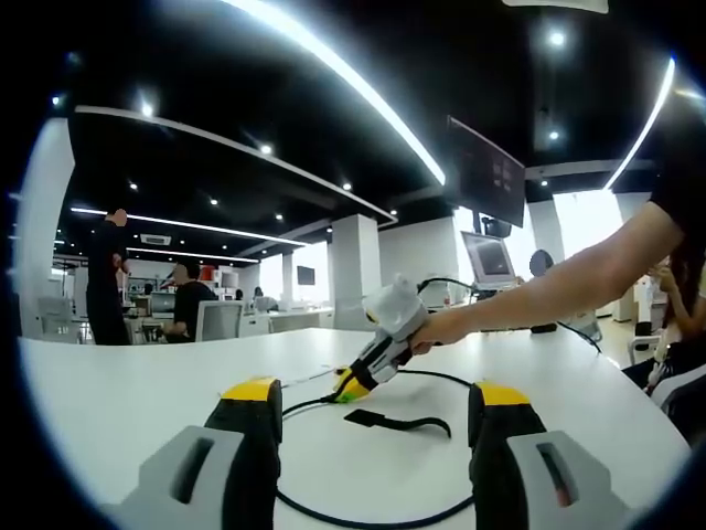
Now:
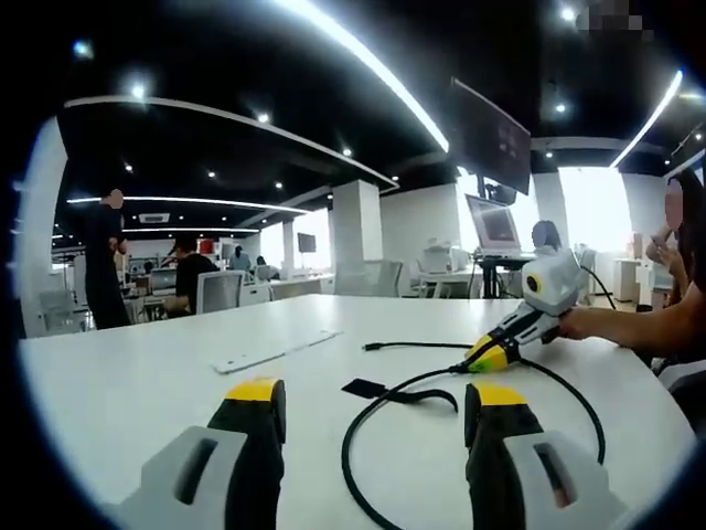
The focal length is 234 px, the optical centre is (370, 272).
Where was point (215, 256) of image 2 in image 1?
[214, 284]
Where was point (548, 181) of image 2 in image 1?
[544, 209]
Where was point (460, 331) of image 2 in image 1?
[456, 364]
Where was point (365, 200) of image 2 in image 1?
[364, 234]
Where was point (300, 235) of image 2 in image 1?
[299, 268]
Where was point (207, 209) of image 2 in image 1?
[208, 236]
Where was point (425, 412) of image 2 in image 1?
[421, 439]
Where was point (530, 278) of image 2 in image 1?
moved
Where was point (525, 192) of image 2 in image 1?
[520, 225]
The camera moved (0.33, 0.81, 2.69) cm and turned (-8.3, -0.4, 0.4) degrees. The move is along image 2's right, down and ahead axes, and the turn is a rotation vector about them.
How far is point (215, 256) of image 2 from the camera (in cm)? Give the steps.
Same point in image 1: (214, 284)
Lens distortion: too large to triangulate
Depth by eye ≈ 596.2 cm
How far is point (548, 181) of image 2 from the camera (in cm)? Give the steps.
Same point in image 1: (544, 209)
Lens distortion: too large to triangulate
Depth by eye ≈ 344.4 cm
